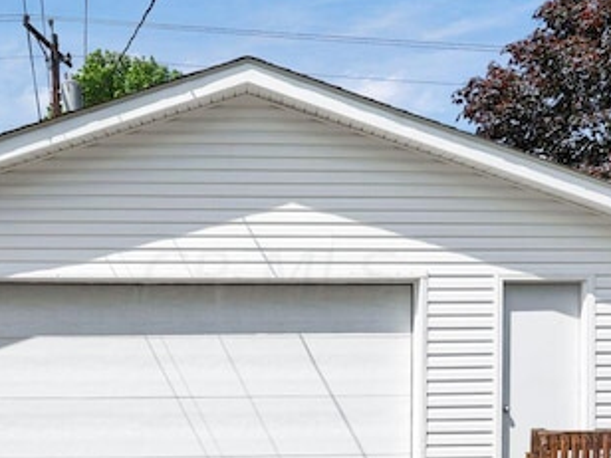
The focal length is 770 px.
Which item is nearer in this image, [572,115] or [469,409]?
[469,409]

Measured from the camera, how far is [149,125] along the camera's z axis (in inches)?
296

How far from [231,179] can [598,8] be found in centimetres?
1064

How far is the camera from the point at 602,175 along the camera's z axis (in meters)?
13.4

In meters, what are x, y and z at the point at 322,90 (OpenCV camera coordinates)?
(0.15, -1.30, 7.41)

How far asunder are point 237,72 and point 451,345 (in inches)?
132

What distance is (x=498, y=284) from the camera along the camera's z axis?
25.4ft

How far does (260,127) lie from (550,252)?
3135mm

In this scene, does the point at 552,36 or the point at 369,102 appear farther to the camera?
the point at 552,36

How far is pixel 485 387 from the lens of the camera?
25.0 feet

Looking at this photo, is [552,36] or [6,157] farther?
[552,36]

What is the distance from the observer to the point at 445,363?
7.60 meters

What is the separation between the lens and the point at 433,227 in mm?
7749

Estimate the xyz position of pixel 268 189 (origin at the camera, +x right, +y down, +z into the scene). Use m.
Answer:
(-0.37, -0.38, 7.61)

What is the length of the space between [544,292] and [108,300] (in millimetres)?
4365

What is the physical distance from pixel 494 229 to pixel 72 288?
13.9 feet

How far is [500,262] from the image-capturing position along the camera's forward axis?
25.5 ft

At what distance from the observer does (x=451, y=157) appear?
7.54 m

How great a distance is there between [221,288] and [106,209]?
1360 millimetres

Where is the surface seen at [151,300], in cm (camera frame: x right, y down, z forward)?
(-153, 71, 757)

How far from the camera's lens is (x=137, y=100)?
23.5ft
